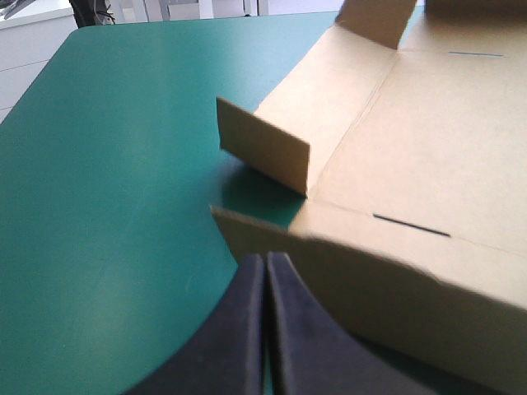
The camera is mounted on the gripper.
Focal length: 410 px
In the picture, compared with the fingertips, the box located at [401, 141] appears higher.
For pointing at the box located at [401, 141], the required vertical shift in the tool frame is down.
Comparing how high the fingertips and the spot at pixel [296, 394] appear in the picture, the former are higher.
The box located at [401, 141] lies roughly 34.4 centimeters from the fingertips.
